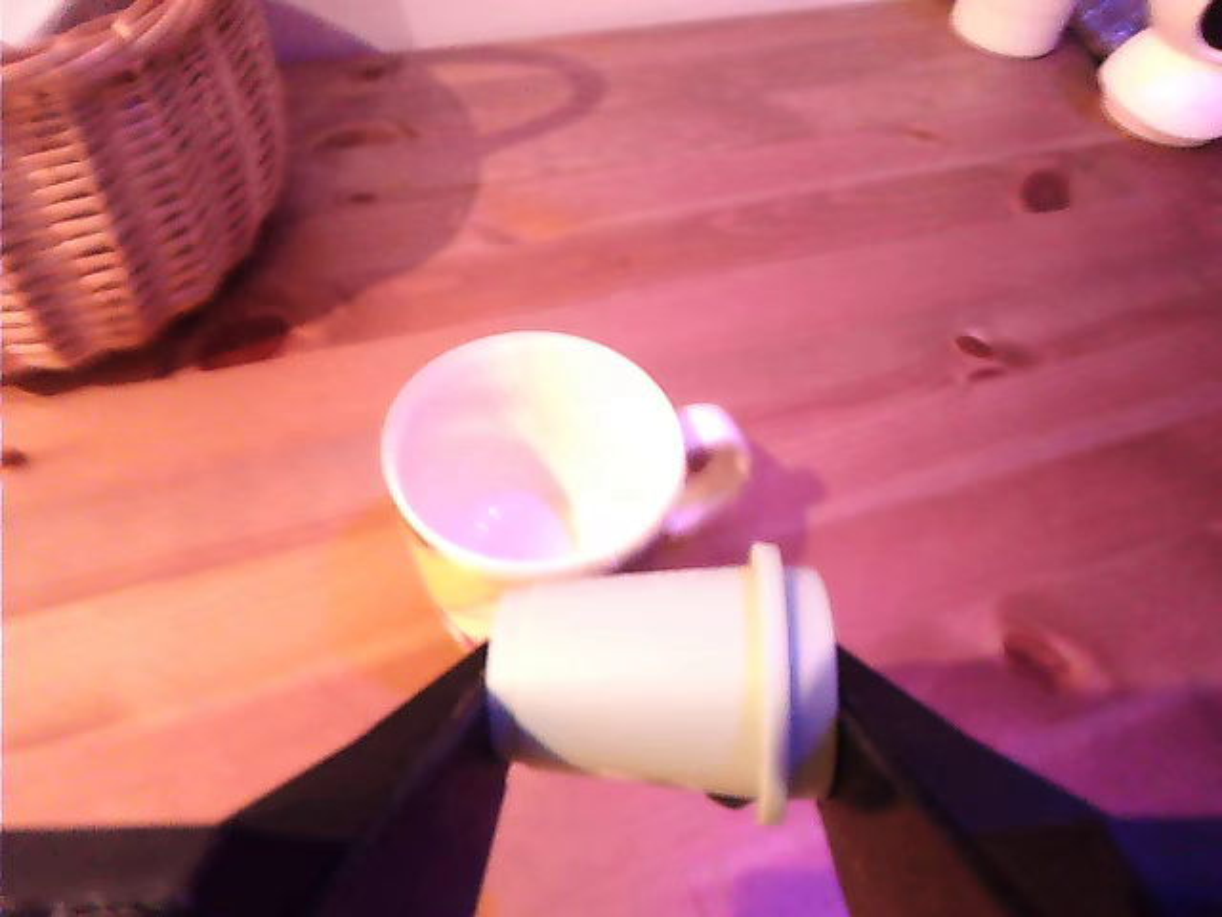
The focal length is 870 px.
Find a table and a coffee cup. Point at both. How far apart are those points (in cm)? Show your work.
Table: at (917, 266), depth ≈ 42.2 cm
Coffee cup: at (535, 459), depth ≈ 29.6 cm
Offset in the image plane ≈ 19.8 cm
Depth offset = 42.2 - 29.6 = 12.6 cm
Distance = √(offset in the image plane² + depth offset²) = √(19.8² + 12.6²) = 23.5 cm
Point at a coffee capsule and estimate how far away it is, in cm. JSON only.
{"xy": [659, 679], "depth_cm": 10.7}
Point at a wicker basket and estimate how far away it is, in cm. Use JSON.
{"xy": [125, 172], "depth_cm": 28.7}
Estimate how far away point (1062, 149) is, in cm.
49.1
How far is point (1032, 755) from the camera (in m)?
0.28
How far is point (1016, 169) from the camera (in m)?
0.48
